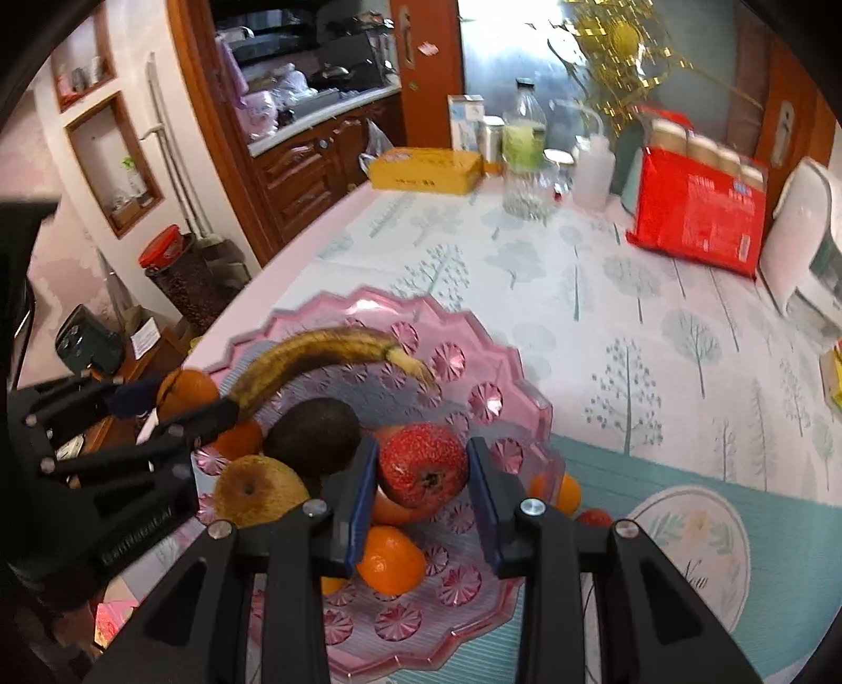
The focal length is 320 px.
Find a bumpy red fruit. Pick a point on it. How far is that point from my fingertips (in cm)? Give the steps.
Where the fingertips would meet: pixel (424, 451), depth ~ 12.9 cm
Bumpy red fruit: pixel (422, 459), depth ~ 10.4 cm
Forward = object depth - fingertip depth = 10.4 - 12.9 = -2.5 cm
Right of the fingertips ~ -0.1 cm
Down from the fingertips ~ -0.4 cm
Distance = sqrt(forward**2 + right**2 + down**2) = sqrt((-2.5)**2 + (-0.1)**2 + (-0.4)**2) = 2.5 cm
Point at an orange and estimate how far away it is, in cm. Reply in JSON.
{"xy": [390, 566], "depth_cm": 15.1}
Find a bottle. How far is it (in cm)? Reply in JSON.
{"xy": [594, 169], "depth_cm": 38.9}
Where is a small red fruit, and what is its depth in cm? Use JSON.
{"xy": [594, 516], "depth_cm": 18.3}
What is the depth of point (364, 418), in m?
0.258
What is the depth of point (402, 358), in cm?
22.1
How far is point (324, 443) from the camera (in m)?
0.207
